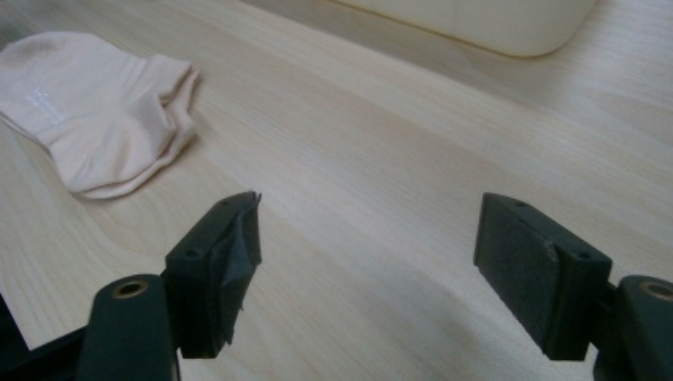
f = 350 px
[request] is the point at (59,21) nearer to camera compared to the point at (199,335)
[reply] no
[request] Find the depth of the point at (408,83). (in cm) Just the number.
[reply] 19
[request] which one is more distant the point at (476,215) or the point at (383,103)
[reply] point at (383,103)
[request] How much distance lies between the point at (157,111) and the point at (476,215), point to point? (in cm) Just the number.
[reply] 18
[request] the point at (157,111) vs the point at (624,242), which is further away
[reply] point at (157,111)
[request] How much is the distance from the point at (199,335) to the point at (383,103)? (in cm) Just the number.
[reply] 15
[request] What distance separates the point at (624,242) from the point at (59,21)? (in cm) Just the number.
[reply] 41
